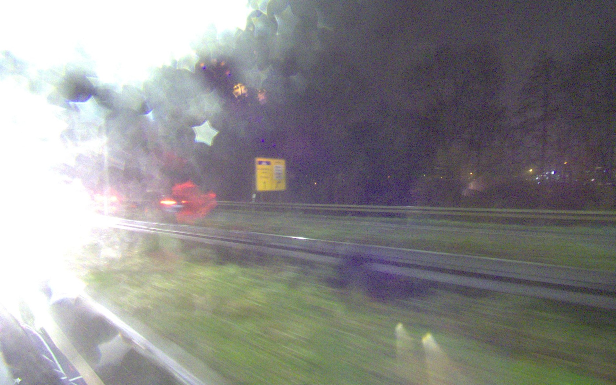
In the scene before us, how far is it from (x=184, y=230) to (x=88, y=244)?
374 centimetres

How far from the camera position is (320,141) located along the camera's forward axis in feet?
107

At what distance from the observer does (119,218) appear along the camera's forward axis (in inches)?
343

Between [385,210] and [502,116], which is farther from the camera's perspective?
[502,116]

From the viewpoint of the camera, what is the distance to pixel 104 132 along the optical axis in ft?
32.1

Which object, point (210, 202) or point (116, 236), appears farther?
point (210, 202)

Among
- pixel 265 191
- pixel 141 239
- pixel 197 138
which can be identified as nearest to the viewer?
pixel 141 239

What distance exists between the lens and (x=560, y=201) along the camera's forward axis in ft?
49.1

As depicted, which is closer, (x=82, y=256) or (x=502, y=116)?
(x=82, y=256)

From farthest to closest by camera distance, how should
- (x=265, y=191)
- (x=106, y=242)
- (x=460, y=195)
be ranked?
(x=265, y=191)
(x=460, y=195)
(x=106, y=242)

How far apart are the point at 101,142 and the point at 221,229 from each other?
6.70 meters

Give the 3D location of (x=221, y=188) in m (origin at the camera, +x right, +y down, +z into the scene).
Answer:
(-16.90, -0.49, 66.23)

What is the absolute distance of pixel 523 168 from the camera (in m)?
15.7

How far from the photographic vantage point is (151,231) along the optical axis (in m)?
7.25

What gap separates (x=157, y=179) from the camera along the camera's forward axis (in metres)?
45.0

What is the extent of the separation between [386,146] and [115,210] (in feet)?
146

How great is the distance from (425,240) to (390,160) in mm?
37197

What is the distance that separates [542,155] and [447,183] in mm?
21445

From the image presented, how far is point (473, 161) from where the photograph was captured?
1622 cm

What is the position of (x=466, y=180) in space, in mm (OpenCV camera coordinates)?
(8544, -555, 16730)

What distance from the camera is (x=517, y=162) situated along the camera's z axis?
15.6 meters

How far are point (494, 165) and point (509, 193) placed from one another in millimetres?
1655

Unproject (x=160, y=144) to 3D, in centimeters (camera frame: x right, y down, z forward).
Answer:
(-3233, -1029, 7263)
